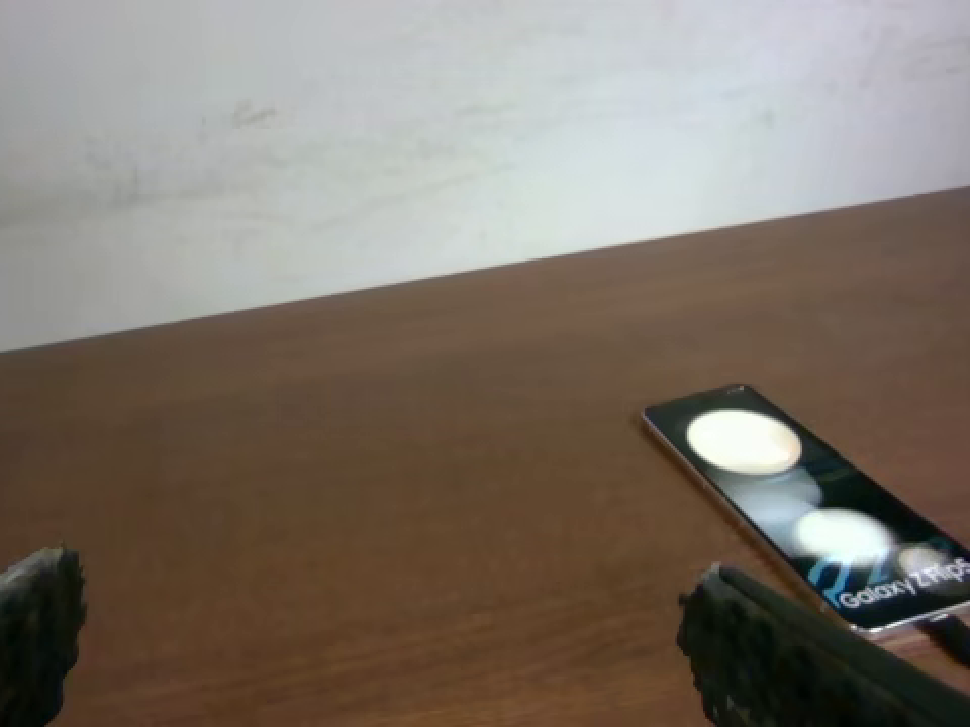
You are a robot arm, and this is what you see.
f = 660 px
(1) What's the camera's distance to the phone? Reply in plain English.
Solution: 27.3 cm from the camera.
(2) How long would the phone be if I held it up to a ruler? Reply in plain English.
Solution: Looks like 16.4 cm.
